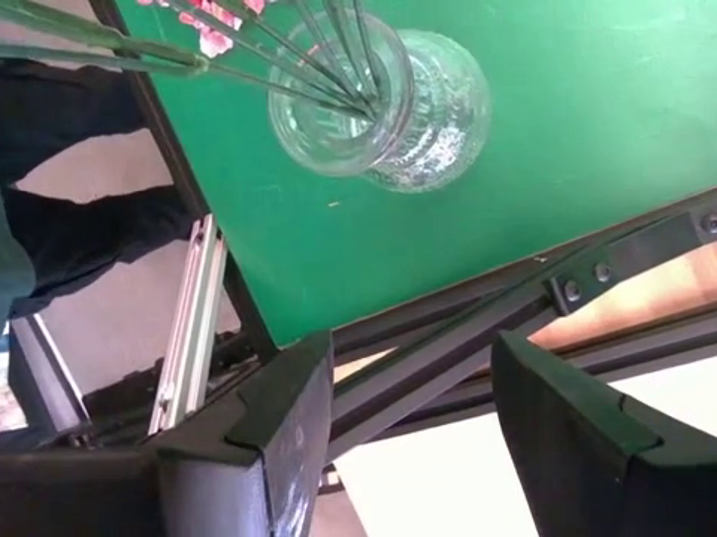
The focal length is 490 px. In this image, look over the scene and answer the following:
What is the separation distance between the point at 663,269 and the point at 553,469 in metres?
0.212

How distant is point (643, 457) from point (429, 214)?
22.9 cm

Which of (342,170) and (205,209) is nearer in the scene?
(342,170)

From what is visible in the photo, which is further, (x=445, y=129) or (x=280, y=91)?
(x=445, y=129)

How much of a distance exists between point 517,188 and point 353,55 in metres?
0.143

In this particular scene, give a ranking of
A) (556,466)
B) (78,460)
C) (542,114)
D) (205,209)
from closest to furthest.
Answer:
(78,460) < (556,466) < (542,114) < (205,209)

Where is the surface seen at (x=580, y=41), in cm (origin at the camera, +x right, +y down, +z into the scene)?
(10.7, -11.0, 22.9)

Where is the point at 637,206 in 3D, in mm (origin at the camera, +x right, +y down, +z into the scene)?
(139, -31, 235)

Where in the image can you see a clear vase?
[377,97]

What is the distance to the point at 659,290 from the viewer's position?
24.5 cm

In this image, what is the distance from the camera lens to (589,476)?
6.5 centimetres

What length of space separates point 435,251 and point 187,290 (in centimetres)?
15.5

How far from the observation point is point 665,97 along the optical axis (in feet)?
0.721

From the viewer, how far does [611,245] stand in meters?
0.209

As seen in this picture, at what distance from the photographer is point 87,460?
3.5 centimetres

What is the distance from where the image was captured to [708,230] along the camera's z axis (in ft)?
0.670

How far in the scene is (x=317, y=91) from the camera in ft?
0.484

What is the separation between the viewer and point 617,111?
0.749ft
